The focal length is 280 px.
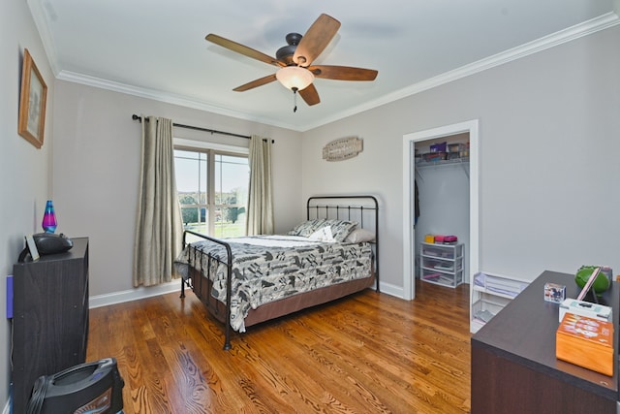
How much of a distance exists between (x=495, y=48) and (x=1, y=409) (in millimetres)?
4184

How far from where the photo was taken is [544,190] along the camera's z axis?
2414 millimetres

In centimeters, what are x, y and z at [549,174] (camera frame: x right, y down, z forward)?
(206, -28, 239)

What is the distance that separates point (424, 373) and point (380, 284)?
1796mm

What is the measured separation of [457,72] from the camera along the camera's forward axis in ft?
9.59

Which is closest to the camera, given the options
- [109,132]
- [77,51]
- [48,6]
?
[48,6]

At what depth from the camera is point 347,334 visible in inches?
102

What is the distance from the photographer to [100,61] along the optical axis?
2.75m

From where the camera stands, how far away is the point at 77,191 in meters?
3.05

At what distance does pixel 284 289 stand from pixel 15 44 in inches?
99.0

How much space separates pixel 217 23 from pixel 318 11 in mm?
801

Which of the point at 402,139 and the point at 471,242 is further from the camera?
the point at 402,139

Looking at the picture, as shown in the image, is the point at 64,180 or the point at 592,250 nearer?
the point at 592,250

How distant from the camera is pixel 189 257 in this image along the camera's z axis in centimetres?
327

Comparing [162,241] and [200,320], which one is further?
[162,241]

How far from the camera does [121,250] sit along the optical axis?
10.9 feet

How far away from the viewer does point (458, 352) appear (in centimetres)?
224

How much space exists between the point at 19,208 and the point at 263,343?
1948 millimetres

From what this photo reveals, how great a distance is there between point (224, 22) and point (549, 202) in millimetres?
3071

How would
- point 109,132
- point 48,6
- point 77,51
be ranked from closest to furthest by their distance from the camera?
point 48,6 → point 77,51 → point 109,132

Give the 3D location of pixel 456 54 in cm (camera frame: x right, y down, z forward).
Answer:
(139, -144, 263)

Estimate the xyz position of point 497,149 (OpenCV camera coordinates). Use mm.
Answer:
(1811, -552, 2682)

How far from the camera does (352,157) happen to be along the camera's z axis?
162 inches
